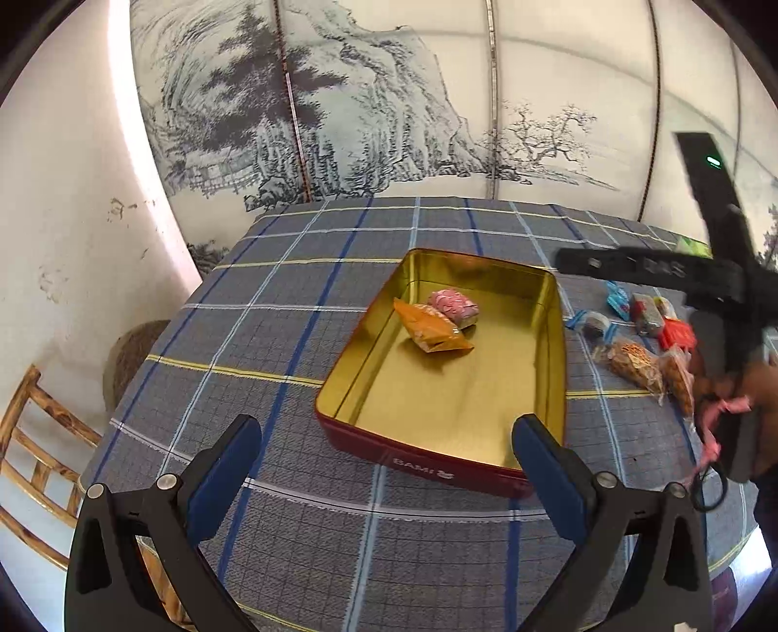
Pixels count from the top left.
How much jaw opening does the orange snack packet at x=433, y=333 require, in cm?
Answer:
Just about 3.9 centimetres.
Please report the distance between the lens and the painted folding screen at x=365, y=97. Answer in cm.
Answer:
Approximately 55.7 centimetres.
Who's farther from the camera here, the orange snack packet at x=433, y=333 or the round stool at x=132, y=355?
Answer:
I'd go with the round stool.
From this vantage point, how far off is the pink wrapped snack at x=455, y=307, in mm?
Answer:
Around 303 millimetres.
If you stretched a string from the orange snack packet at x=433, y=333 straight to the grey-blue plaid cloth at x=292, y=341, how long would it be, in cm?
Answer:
My estimate is 15.8 centimetres.
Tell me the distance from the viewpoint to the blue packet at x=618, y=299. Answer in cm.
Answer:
Roughly 30.4 centimetres from the viewpoint.
